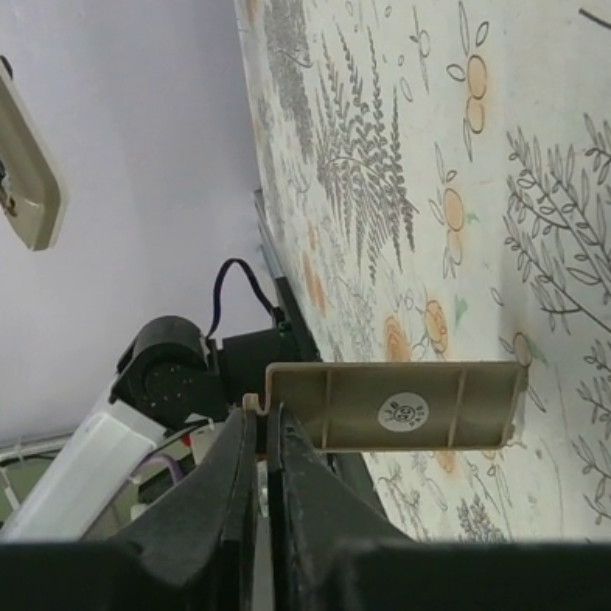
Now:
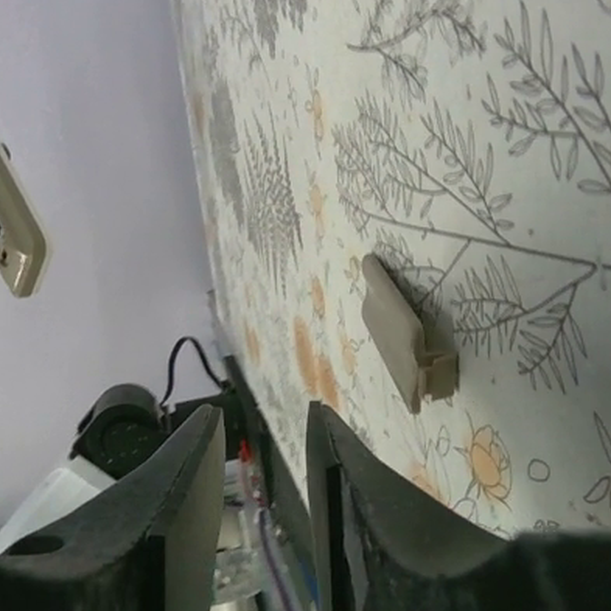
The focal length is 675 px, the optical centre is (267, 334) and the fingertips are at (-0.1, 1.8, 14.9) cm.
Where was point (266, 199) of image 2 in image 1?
[352, 152]
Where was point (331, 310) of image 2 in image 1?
[454, 341]
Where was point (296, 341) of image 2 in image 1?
[386, 341]
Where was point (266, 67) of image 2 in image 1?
out of view
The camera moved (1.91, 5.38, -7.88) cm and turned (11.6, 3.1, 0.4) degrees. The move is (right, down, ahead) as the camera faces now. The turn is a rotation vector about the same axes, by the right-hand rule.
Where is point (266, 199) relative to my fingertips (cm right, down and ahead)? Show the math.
Match in image 1: (352, 152)
Lens distortion: small
Corrected for the turn = (352, 152) rotated by (-11.6, -3.1, -0.4) degrees = (312, 293)
Shift in y = 293 - 199 = 94 px
Pixels from centre = 293 - 334 = -41 px
Depth = (focal length * move down - pixels from centre * move ahead) / shift = (675 * 5.38 - (-41) * (-7.88)) / 94 = (3631.5 - 323.08) / 94 = 3308.42 / 94 = 35.2 cm
Right of the camera = (x - centre x) * depth / focal length = (266 - 267) * 35.2 / 675 = -0.1 cm
Down from the camera = (y - centre y) * depth / focal length = (199 - 334) * 35.2 / 675 = -7.0 cm
Offset = (right, down, depth) - fingertips = (-0.1, -7.0, 35.2) - (-0.1, 1.8, 14.9) = (0.0, -8.8, 20.3) cm
If I closed now, would that point be between the fingertips? no
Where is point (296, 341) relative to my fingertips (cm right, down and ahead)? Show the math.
Match in image 1: (386, 341)
Lens distortion: small
Corrected for the turn = (386, 341) rotated by (-11.6, -3.1, -0.4) degrees = (351, 479)
Shift in y = 479 - 341 = 138 px
Pixels from centre = 479 - 334 = 145 px
Depth = (focal length * move down - pixels from centre * move ahead) / shift = (675 * 5.38 - 145 * (-7.88)) / 138 = (3631.5 - (-1142.6)) / 138 = 4774.1 / 138 = 34.6 cm
Right of the camera = (x - centre x) * depth / focal length = (296 - 267) * 34.6 / 675 = 1.5 cm
Down from the camera = (y - centre y) * depth / focal length = (341 - 334) * 34.6 / 675 = 0.4 cm
Offset = (right, down, depth) - fingertips = (1.5, 0.4, 34.6) - (-0.1, 1.8, 14.9) = (1.6, -1.4, 19.7) cm
If I closed now, would that point be between the fingertips? no
